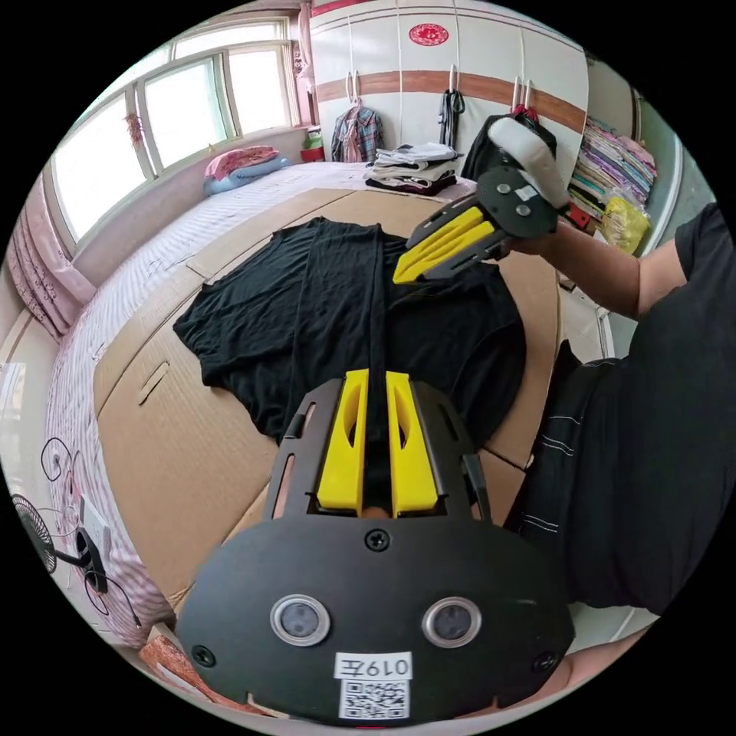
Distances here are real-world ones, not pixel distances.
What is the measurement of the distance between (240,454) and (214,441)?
5.4cm

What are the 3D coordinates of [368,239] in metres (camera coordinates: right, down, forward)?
(-0.005, -0.313, 0.455)

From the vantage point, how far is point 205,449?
9.73 inches

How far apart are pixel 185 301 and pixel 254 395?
426mm

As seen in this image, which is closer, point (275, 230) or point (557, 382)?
point (557, 382)

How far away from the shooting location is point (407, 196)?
25.39 inches

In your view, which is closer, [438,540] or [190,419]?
[438,540]

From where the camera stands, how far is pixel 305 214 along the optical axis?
61.2 cm

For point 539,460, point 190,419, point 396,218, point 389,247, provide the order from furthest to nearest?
1. point 396,218
2. point 389,247
3. point 190,419
4. point 539,460

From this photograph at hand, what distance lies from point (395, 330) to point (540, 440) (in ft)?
0.909

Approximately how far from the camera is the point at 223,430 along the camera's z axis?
0.261 meters

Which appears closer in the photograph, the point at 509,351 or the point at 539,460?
the point at 539,460

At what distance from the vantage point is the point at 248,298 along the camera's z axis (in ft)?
1.235

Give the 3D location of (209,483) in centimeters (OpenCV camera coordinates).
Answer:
(-22.2, 15.3, 22.3)

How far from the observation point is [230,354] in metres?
0.311

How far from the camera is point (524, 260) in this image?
0.432m

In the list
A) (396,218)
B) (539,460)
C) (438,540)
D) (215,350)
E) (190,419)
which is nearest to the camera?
(438,540)

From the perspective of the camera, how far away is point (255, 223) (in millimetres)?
624

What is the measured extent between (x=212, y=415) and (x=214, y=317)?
0.216m

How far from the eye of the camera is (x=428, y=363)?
294mm

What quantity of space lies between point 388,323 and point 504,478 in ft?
0.899

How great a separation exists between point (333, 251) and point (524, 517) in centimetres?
59.8

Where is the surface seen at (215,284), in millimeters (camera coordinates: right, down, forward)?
(-387, -220, 431)
